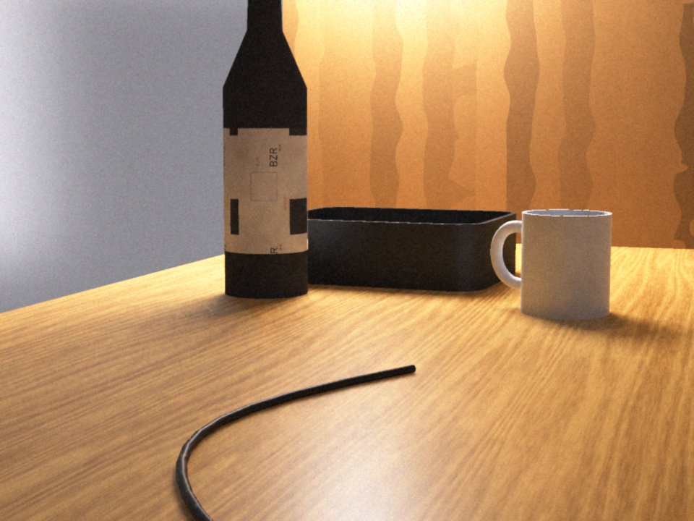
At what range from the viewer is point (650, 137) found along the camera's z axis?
4.817 ft

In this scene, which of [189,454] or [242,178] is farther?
[242,178]

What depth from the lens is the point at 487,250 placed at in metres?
1.117

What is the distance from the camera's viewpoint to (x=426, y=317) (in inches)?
37.60

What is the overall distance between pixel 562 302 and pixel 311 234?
291 millimetres

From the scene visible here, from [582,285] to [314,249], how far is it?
29.8 centimetres

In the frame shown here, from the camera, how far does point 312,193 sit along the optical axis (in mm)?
1610

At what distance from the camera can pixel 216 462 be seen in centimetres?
54.8

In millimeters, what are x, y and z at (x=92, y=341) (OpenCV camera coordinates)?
(-182, 58, 850)

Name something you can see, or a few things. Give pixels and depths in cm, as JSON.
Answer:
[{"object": "mug", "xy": [559, 263], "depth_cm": 94.2}]

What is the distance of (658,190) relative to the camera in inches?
57.96

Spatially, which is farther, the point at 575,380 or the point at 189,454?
the point at 575,380

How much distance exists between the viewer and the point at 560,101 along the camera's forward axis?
149.7 centimetres

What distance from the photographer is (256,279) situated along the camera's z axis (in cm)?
105.2

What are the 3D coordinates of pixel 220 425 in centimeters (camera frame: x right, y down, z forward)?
(-6.4, 8.4, 60.6)

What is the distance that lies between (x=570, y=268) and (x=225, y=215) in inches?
12.53

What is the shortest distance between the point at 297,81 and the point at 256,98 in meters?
0.042
